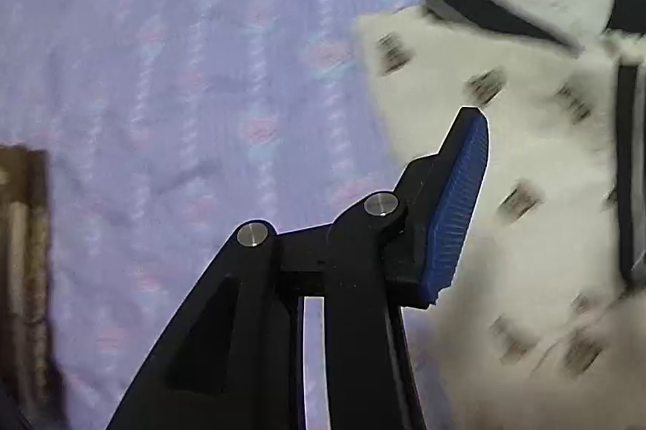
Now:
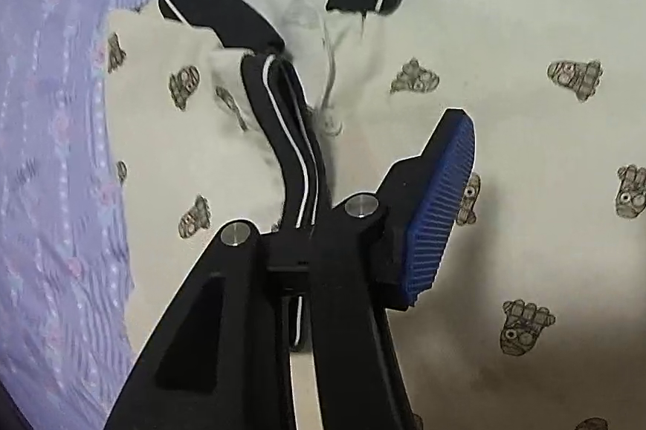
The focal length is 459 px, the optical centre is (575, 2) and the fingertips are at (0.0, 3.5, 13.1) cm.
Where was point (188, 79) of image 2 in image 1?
[490, 82]
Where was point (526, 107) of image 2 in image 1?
out of view
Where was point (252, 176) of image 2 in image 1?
[576, 162]
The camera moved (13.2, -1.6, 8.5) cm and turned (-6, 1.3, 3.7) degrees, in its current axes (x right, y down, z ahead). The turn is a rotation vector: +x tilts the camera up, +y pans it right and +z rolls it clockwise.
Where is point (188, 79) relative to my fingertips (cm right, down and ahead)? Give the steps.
Same point in image 1: (490, 82)
Lens distortion: too large to triangulate
Estimated depth ≈ 15.5 cm
Right of the camera ≈ -18.2 cm
Down from the camera ≈ 3.6 cm
From the fingertips = (right, down, depth) − fingertips = (-18.2, 3.6, 15.5) − (0.0, 3.5, 13.1) = (-18.2, 0.1, 2.4) cm
Between the fingers? no
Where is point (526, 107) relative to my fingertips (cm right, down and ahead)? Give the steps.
Same point in image 1: out of view, so can't triangulate
Estimated depth ≈ 18.4 cm
Right of the camera = (x − centre x) × depth ÷ focal length = (526 − 575) × 18.4 ÷ 459 = -2.0 cm
Down from the camera = (y − centre y) × depth ÷ focal length = (107 − 2) × 18.4 ÷ 459 = 4.2 cm
From the fingertips = (right, down, depth) − fingertips = (-2.0, 4.2, 18.4) − (0.0, 3.5, 13.1) = (-2.0, 0.7, 5.3) cm
Between the fingers? no
